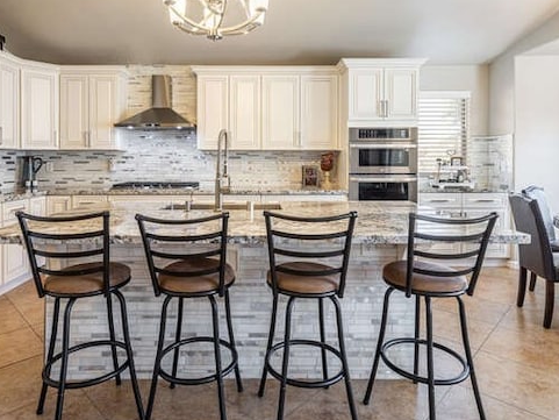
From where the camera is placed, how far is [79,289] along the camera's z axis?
1.79 m

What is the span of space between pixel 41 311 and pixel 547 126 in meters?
5.62

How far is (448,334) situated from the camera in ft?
9.89

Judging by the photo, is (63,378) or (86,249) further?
(86,249)

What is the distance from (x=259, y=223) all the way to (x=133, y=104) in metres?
3.54

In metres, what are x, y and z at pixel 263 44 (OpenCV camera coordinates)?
(-0.19, -1.88, 4.55)

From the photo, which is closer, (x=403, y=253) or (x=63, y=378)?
(x=63, y=378)

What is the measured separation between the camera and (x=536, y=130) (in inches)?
186

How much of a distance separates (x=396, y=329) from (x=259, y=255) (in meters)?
0.91

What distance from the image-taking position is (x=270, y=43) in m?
4.54

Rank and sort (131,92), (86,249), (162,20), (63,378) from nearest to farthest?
(63,378) → (86,249) → (162,20) → (131,92)

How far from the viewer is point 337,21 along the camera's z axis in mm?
4193

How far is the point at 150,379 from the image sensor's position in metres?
2.29

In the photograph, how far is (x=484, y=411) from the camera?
205 cm

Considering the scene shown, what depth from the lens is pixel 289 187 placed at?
509 centimetres

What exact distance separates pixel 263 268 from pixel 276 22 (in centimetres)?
299

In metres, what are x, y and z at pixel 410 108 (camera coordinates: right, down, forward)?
(1.45, -1.12, 4.48)

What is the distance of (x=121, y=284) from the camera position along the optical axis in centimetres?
190

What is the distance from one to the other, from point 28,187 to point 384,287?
14.1 ft

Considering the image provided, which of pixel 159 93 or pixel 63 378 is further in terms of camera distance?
pixel 159 93

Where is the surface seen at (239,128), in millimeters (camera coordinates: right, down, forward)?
(-470, -960, 4699)

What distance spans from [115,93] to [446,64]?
4138mm

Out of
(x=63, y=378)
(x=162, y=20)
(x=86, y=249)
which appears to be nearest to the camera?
(x=63, y=378)
